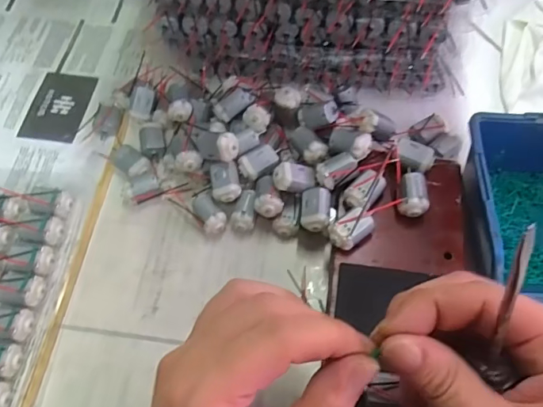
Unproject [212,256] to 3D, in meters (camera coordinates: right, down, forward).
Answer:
(-0.042, 0.038, 0.335)

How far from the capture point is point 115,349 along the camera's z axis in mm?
301

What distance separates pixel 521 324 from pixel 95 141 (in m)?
0.323

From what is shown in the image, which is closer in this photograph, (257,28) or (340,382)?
(340,382)

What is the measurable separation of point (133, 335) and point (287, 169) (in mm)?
149

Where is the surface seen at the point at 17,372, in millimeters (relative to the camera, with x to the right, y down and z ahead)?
(-158, 105, 293)

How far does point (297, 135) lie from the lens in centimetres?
34.0

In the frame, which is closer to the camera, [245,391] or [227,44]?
[245,391]

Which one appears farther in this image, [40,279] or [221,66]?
[221,66]

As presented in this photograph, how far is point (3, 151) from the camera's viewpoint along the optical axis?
0.375m

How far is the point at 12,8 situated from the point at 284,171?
340 mm

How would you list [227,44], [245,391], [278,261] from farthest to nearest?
[227,44] → [278,261] → [245,391]

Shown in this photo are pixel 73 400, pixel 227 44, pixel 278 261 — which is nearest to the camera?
pixel 73 400

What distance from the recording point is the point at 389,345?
0.626 ft

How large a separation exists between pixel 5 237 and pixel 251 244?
17.2 centimetres

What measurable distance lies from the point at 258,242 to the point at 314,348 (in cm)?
15.4

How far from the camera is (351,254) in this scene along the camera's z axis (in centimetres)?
30.8

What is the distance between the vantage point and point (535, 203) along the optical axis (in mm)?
345

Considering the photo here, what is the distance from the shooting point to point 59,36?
440mm

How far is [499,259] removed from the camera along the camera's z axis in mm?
268

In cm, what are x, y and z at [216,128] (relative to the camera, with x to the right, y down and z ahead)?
(-4.1, -5.6, 34.9)

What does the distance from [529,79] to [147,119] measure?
320mm

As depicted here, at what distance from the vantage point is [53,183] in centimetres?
36.3
